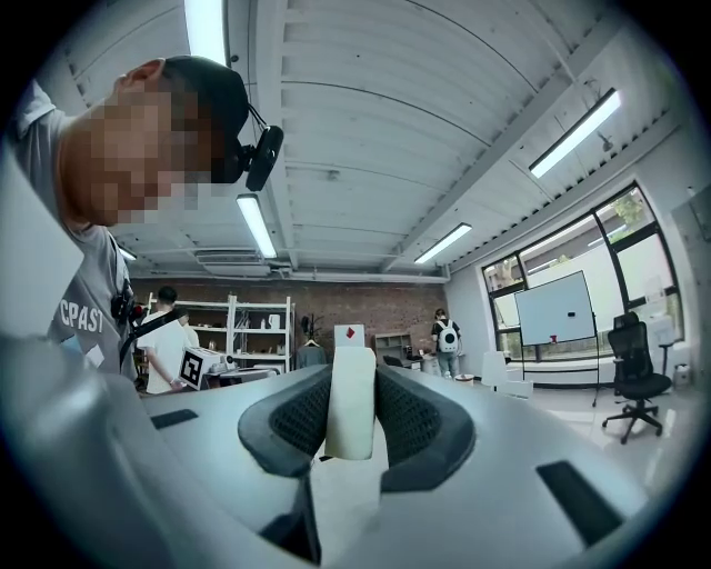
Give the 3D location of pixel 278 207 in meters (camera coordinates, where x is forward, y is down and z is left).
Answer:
(1.670, -0.850, 0.875)

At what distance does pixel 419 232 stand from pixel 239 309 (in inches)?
136.93

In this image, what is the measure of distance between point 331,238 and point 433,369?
3269mm

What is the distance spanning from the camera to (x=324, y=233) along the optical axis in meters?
2.600

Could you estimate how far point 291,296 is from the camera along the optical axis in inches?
134.75

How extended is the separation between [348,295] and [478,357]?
336.7 cm

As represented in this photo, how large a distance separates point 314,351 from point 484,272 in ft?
13.673

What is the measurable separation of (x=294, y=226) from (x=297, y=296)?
1.624 m

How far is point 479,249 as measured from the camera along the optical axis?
10.613 ft

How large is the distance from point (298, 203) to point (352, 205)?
690mm

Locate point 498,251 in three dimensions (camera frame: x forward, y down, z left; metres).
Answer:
(2.946, -0.687, -3.039)

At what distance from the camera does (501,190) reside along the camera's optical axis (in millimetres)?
1647

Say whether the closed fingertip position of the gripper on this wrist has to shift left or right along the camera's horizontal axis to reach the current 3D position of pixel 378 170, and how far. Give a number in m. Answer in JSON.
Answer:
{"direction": "right", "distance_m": 0.228}

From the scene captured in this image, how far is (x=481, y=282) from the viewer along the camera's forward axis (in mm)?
3408

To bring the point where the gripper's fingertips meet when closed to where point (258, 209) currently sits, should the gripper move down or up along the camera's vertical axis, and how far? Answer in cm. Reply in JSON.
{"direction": "up", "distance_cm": 79.0}

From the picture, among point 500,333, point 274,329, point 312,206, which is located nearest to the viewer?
point 312,206

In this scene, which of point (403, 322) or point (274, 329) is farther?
point (403, 322)

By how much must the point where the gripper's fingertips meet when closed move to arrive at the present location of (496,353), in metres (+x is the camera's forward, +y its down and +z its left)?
(0.647, 0.349, -0.802)

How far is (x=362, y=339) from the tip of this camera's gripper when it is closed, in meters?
2.972

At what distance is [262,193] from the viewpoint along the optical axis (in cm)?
168.0

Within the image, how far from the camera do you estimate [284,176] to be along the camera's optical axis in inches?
57.76

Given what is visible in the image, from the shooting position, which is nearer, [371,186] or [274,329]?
[371,186]

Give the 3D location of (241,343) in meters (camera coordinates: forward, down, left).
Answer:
(2.779, 1.174, 2.241)

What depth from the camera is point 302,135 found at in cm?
111.8

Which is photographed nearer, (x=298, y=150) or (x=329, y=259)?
(x=298, y=150)

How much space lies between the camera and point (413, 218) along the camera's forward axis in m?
2.315

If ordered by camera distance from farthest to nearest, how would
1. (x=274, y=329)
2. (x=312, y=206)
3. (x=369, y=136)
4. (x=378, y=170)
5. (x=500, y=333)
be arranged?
(x=500, y=333) → (x=274, y=329) → (x=312, y=206) → (x=378, y=170) → (x=369, y=136)
